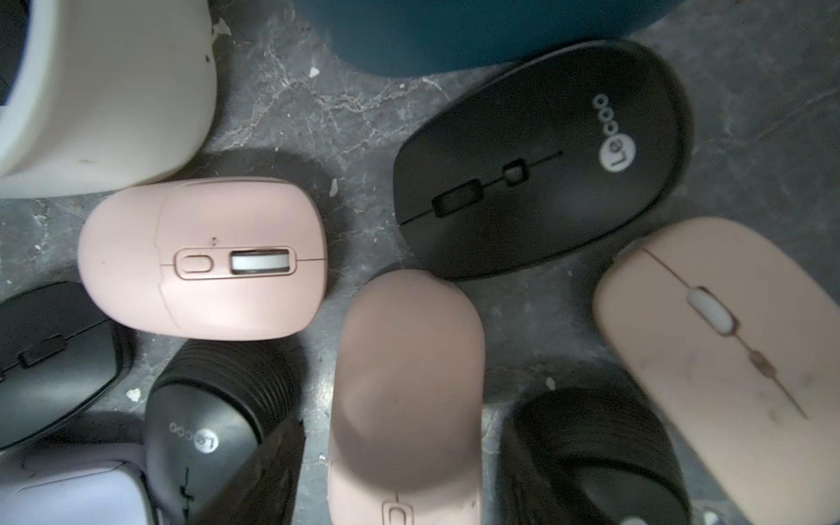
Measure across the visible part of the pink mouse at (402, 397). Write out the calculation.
Physical size ≈ 5.1 cm
Edge pixels: (333, 396), (482, 399)
Size in the image = √((482 - 333)² + (399 - 396)²) = 149 px
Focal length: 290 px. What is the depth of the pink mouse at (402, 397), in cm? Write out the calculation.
Depth = focal length × physical size / size in the image = 290 × 5.1 / 149 = 9.9 cm
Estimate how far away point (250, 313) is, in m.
0.106
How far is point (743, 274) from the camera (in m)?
0.091
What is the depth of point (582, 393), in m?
0.110
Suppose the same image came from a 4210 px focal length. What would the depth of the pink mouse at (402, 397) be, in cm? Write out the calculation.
Depth = focal length × physical size / size in the image = 4210 × 5.1 / 149 = 144.1 cm
